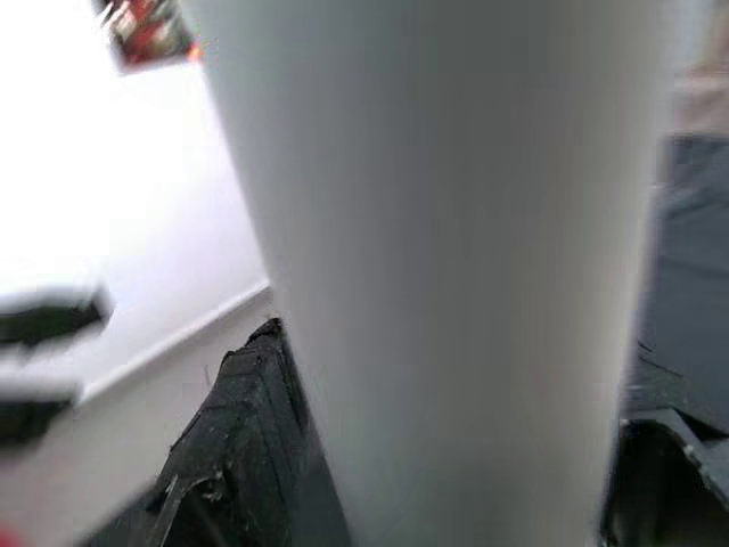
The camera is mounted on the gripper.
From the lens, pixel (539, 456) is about 6 cm away.
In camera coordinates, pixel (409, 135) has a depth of 4 cm.
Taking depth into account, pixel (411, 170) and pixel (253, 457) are 5 cm apart.
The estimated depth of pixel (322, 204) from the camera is 5 cm.
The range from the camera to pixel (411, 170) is 4 cm.
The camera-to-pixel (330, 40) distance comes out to 4 cm.
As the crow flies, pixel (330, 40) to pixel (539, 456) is 5 cm.
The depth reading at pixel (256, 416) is 7 cm.
